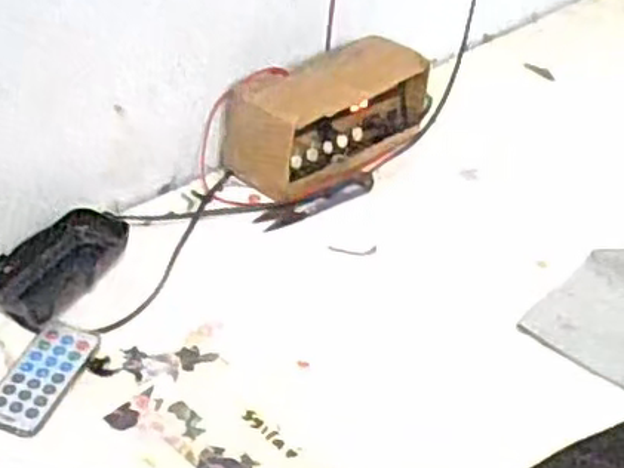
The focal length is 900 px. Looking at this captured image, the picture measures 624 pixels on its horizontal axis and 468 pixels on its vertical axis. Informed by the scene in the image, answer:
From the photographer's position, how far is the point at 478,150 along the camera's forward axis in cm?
79.2

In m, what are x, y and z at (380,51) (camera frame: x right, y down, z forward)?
(0.057, -0.153, 0.754)

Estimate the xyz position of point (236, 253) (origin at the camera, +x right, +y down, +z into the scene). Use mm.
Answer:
(-56, 15, 660)

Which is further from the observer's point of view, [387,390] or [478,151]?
[478,151]

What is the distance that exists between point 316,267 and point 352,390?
0.389 feet

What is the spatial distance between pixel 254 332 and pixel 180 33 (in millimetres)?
225

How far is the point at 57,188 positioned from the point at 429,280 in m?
0.276

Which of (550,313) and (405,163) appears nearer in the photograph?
(550,313)

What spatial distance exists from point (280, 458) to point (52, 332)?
0.557 ft

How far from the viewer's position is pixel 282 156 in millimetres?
690

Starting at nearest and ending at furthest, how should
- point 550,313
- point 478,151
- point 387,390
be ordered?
point 387,390
point 550,313
point 478,151

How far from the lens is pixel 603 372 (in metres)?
0.594

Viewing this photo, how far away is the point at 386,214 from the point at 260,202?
101 millimetres

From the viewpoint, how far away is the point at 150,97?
0.658 meters

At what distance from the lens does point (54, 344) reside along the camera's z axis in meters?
0.562

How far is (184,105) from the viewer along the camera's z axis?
0.689 meters

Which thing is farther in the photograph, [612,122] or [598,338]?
[612,122]

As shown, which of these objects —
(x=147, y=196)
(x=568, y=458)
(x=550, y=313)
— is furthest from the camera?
(x=147, y=196)

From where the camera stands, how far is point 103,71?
0.611m

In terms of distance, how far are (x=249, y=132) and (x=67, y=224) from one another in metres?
0.160

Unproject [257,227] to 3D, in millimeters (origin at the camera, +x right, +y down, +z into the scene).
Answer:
(-42, -5, 691)

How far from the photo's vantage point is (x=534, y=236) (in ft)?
2.298

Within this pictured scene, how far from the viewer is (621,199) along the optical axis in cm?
74.9
